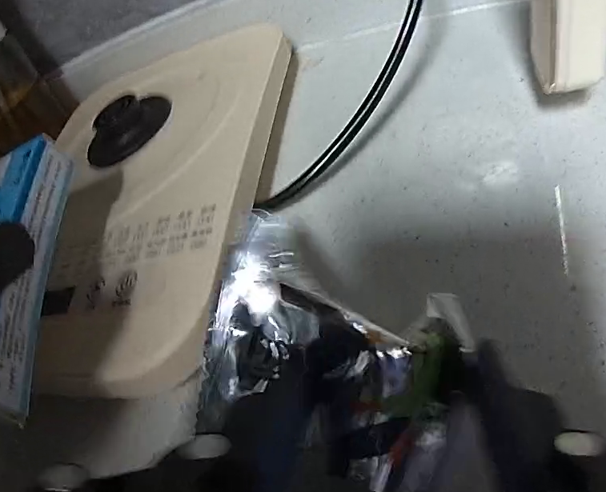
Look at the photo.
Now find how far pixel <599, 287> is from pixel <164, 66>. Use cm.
28.2 cm.
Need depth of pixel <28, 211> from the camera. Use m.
0.163 m.
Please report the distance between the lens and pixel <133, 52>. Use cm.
31.9 cm.
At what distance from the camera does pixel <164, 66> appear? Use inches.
11.8 in.
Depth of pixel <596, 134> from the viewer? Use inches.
6.7 in.
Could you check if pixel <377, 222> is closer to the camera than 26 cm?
Yes.
